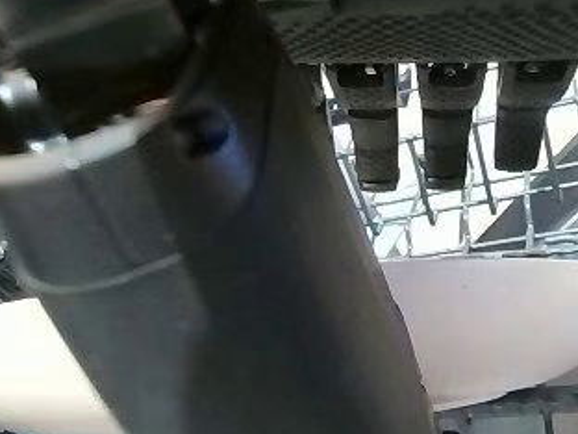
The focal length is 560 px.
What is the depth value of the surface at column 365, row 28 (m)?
The surface at column 365, row 28 sits about 0.077 metres away.
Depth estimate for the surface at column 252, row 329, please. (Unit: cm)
Its depth is about 6.1 centimetres.
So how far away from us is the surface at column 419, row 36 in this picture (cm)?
Looks like 7.9 centimetres.
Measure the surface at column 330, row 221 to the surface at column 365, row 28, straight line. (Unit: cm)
Looks like 2.8 centimetres.
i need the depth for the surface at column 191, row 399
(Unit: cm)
About 6.5 centimetres from the camera.
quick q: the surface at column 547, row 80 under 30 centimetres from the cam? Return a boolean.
true
